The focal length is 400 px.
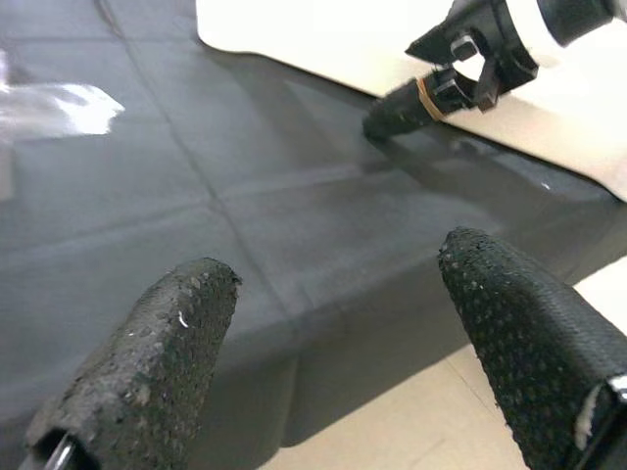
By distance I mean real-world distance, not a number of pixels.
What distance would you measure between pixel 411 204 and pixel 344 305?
10.0 cm

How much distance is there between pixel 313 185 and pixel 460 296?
174 mm

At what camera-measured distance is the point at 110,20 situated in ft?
1.132

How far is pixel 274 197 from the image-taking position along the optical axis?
0.237 m

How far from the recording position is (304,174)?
258 mm

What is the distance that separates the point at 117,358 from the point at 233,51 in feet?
1.134

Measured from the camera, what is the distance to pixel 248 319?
17.4 cm

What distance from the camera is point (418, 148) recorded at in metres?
0.314

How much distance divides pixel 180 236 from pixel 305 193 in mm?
81

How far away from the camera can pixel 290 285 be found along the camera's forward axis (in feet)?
0.635

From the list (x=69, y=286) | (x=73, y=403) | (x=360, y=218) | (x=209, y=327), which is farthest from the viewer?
(x=360, y=218)

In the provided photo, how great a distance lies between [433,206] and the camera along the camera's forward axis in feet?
0.873

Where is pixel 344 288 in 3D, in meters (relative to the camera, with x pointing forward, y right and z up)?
(0.201, 0.014, -0.028)

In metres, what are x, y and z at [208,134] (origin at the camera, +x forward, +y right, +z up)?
(0.264, -0.072, 0.065)

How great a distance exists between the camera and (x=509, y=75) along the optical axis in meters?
0.237

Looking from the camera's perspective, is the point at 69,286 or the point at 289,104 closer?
the point at 69,286

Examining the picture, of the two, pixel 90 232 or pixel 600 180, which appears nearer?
pixel 90 232

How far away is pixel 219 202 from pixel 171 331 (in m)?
0.161

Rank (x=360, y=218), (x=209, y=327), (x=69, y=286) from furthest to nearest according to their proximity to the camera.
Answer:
(x=360, y=218) > (x=69, y=286) > (x=209, y=327)

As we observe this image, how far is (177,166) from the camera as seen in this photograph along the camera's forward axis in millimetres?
234

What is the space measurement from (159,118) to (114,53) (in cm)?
9.5

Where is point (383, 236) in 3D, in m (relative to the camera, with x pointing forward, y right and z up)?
(0.234, 0.039, -0.002)

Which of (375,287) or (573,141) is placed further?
(573,141)
